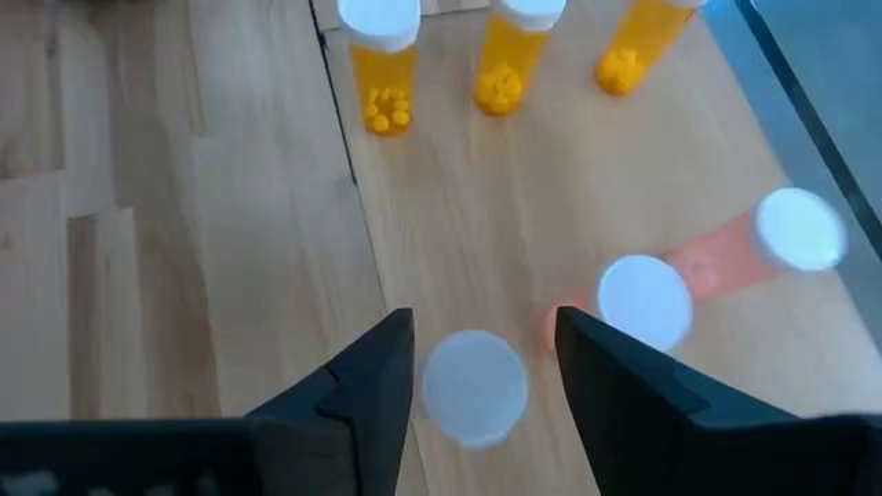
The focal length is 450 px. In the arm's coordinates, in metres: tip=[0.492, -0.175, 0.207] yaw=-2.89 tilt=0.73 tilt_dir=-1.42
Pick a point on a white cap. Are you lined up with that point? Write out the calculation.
White cap: at (472, 386)
Where the gripper would land if lowered straight down: (492, 326)
Gap right in the image: about -0.006 m
Gap up in the image: about -0.014 m
Image right, in the arm's axes = (cos(yaw), sin(yaw)) = (cos(-2.89), sin(-2.89)) = (-0.969, -0.249)
Image up, in the arm's axes = (-sin(yaw), cos(yaw)) = (0.249, -0.969)
Move = gap right * image right + gap up * image up = -0.006 * (-0.969, -0.249) + (-0.014) * (0.249, -0.969) = (0.002, 0.015) m
New position = tip + move = (0.492, -0.175) + (0.002, 0.015) = (0.494, -0.160) m
Distance to move = sqrt(0.002^2 + 0.015^2) = 0.015 m
Lined up (within 0.02 m)? 0.015 < 0.02, so yes
